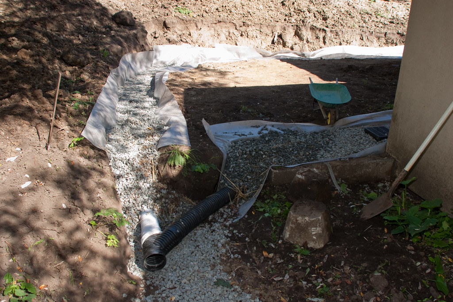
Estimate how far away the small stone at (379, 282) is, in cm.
265.4
